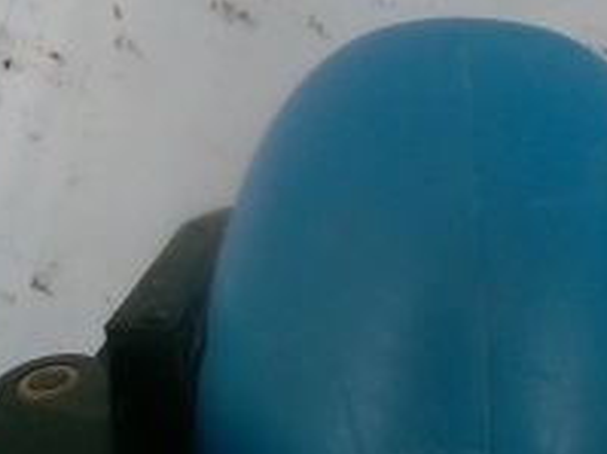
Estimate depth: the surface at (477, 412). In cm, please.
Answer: 6.2
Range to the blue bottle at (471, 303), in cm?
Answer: 6.8
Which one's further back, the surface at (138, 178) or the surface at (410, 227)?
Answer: surface at (138, 178)
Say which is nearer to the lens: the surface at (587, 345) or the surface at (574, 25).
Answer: surface at (587, 345)
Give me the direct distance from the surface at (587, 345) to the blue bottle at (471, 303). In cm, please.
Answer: 1.2
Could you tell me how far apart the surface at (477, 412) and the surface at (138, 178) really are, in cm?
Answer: 17.8
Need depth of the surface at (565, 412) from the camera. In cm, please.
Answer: 6.2
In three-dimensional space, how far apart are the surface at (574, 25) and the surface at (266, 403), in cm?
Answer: 17.2
